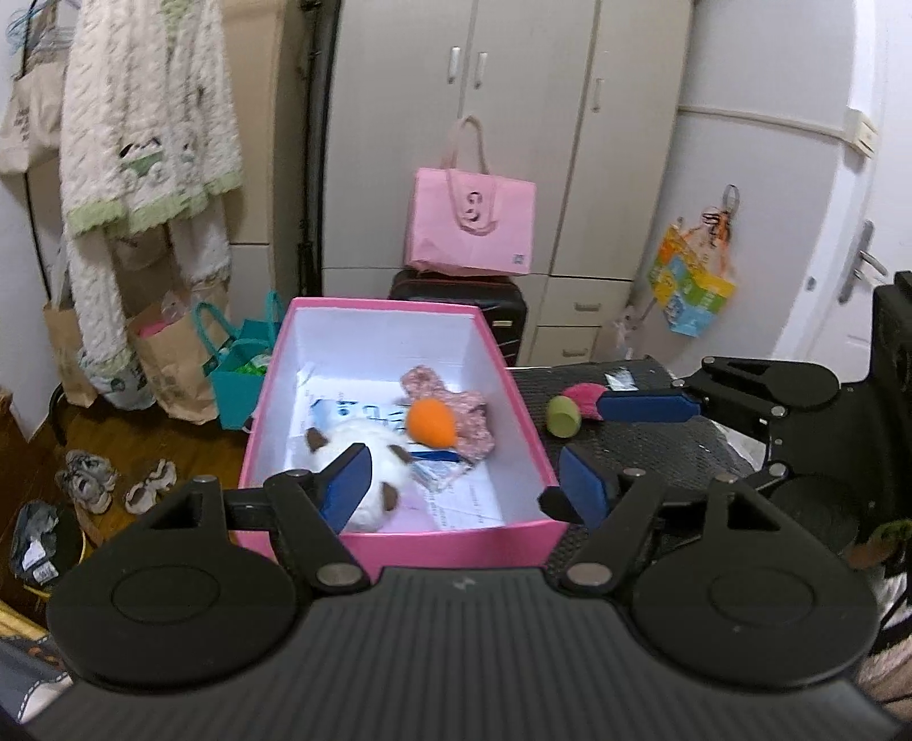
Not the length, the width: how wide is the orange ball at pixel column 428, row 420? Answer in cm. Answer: My estimate is 4.3 cm.
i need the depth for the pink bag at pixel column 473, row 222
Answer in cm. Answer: About 104.5 cm from the camera.
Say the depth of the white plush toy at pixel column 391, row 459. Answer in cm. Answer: Close to 28.0 cm.
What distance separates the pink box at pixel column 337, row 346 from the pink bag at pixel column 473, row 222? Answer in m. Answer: That's roughly 0.683 m.
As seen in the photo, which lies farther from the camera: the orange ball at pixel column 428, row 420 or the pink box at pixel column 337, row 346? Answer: The farther one is the pink box.
